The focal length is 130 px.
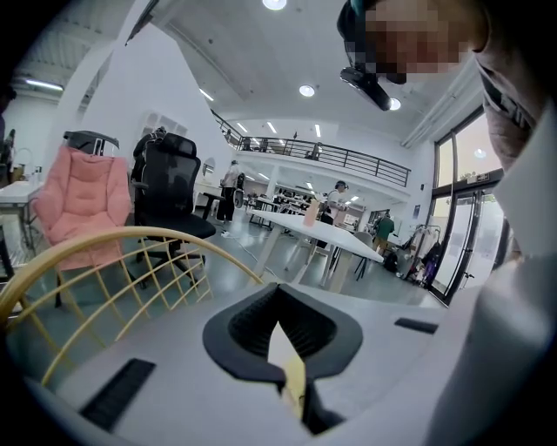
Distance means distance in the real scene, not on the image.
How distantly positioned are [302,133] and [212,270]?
21.632 feet

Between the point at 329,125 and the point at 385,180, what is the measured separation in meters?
3.385

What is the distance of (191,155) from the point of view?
40.93 inches

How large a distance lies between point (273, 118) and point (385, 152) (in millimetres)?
5188

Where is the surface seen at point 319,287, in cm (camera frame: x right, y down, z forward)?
(56.4, 91.4, 156.6)

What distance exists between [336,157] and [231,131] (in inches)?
199.45

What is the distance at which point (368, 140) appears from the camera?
4470mm

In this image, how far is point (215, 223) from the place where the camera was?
9.223 ft

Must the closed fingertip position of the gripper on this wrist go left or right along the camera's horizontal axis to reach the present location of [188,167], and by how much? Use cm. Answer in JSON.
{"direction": "left", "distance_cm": 84.9}

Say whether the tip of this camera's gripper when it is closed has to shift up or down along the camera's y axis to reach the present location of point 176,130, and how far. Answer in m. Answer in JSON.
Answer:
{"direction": "up", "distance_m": 1.922}

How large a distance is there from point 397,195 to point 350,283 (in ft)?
14.660

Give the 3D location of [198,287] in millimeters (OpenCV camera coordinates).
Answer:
(-629, 563, 885)

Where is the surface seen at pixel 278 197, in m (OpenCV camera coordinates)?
(0.038, -0.895, 5.564)

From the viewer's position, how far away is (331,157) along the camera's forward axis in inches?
194.14

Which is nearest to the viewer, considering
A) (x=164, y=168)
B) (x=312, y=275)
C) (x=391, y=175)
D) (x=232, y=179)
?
(x=164, y=168)

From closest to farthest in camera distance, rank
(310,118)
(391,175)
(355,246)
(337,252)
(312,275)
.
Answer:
(355,246) < (312,275) < (337,252) < (391,175) < (310,118)

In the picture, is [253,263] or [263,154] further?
[263,154]

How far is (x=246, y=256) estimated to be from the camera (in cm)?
177.6

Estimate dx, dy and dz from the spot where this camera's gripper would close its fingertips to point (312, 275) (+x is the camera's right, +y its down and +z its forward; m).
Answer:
(0.522, 0.825, 1.746)

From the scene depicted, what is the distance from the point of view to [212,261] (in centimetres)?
133.7

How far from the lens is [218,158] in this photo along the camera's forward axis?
379.7 cm

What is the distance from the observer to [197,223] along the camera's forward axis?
0.946 meters

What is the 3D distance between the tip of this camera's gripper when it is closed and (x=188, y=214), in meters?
1.290

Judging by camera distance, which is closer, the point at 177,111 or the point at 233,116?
the point at 177,111

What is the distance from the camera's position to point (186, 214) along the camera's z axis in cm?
107.5

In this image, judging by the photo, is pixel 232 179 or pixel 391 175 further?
pixel 391 175

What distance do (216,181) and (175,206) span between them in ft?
11.114
